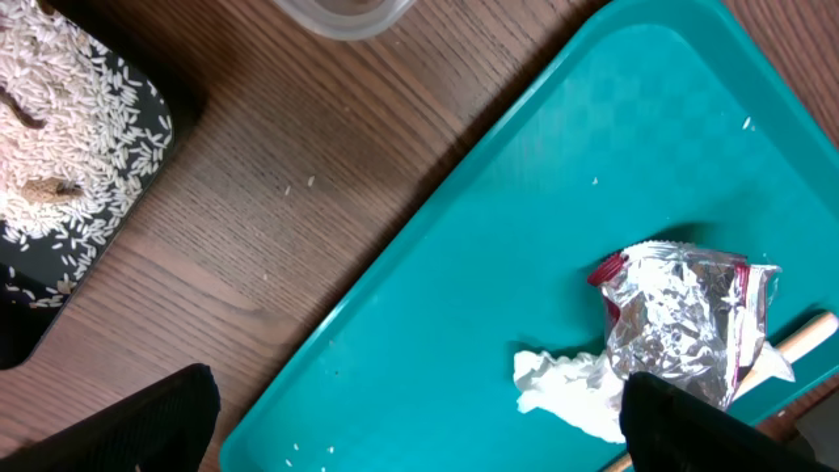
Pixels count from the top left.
Q: How far is the teal tray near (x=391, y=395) displaced vertically from the end effector's aim, in the end effector frame (inches)?
A: Down by 6.1 inches.
Q: How far should the end effector advance along its axis to be level with the teal tray (inches)?
A: 5.7 inches.
Q: Side offset from my fingertips to the teal tray (inches)?
A: Left by 0.8 inches.
